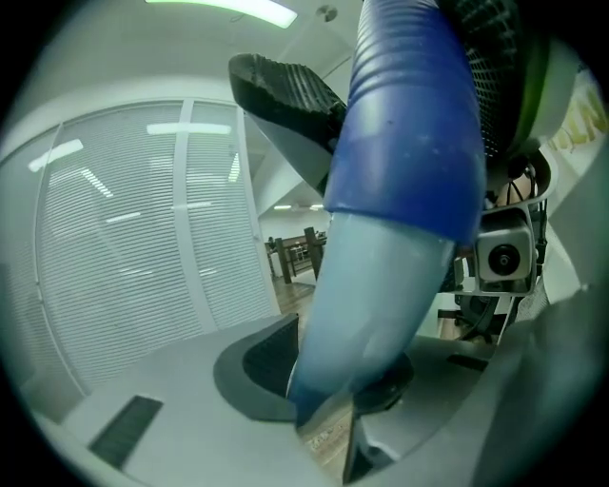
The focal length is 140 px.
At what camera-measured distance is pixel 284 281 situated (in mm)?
4223

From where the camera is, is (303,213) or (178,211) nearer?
(178,211)

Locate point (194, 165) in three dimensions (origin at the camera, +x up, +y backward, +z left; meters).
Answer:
(0.551, -0.783, 0.795)

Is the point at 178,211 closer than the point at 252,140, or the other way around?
the point at 178,211

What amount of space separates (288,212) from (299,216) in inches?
16.59

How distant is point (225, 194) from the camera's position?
3.026 feet

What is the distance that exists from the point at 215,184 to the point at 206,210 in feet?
0.686

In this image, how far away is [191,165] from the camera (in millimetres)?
769

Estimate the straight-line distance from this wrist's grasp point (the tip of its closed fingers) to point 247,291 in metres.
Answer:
0.982

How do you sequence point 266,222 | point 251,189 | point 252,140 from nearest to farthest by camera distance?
point 251,189, point 252,140, point 266,222

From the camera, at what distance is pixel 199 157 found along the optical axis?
2.630 feet

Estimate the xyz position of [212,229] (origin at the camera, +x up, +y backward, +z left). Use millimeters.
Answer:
(88, -851, 629)

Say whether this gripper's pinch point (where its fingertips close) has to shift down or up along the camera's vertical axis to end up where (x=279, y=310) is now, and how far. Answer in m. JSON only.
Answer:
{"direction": "down", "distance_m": 0.488}

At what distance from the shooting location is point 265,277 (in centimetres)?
104.1

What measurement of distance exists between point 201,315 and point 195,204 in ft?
2.363

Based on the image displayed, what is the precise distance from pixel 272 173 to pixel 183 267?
3674mm

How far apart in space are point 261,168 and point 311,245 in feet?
9.859

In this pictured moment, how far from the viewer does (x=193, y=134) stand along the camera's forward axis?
29.99 inches

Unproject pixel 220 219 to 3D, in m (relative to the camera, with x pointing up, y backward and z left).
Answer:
(0.163, -0.888, 0.597)

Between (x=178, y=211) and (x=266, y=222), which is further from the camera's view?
(x=266, y=222)

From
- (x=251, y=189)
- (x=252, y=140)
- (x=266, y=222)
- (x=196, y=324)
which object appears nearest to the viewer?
(x=196, y=324)

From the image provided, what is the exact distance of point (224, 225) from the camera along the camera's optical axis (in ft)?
2.952

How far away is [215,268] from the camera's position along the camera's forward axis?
83.4cm

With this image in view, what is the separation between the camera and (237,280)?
91.3 centimetres

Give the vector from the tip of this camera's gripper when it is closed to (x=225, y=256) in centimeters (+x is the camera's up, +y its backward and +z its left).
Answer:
(-3.7, -77.5, 56.1)

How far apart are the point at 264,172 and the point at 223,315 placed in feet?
13.726
